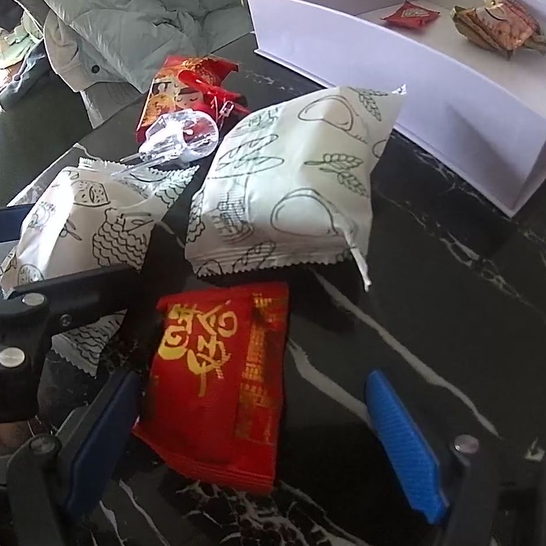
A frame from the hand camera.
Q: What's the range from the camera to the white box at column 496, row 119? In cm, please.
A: 11.5 centimetres.
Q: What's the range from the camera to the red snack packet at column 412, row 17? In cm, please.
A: 23.0 centimetres.
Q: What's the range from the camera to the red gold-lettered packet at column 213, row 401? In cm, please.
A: 10.8 centimetres.
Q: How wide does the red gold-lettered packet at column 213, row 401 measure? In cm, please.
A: 4.5 centimetres.
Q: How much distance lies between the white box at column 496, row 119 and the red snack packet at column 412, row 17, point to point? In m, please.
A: 0.202 metres.
